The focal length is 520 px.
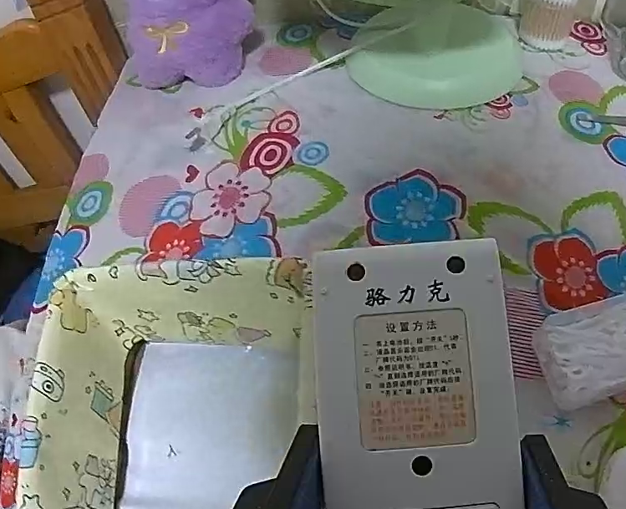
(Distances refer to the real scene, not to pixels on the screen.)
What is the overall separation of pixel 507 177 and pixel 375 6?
280 millimetres

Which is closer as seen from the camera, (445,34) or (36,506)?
(36,506)

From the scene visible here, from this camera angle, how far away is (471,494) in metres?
0.10

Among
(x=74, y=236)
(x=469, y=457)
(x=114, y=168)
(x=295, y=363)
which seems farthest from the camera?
(x=114, y=168)

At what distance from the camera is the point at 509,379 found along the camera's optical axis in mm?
102

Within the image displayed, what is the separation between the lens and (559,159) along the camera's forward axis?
15.27 inches

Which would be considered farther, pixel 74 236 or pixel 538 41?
pixel 538 41

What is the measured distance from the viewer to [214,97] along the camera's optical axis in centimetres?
49.8

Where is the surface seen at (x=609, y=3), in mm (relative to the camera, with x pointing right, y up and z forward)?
(277, 262, 405)

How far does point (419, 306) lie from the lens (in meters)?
0.11

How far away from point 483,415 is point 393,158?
33.4cm

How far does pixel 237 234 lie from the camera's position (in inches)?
15.57

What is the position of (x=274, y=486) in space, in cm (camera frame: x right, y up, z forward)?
(-0.9, -4.5, 9.3)

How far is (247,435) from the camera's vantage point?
30.0 centimetres

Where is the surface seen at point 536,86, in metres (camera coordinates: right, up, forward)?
(0.207, 0.167, 0.441)

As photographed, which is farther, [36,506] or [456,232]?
[456,232]

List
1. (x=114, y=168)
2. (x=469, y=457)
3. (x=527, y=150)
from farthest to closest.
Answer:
(x=114, y=168) > (x=527, y=150) > (x=469, y=457)

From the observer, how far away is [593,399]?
0.27 m

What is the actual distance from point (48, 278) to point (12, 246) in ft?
1.81

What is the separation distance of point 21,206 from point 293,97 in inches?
22.69

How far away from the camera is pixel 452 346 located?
107 mm

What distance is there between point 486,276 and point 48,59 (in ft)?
2.01

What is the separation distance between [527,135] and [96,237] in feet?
1.25
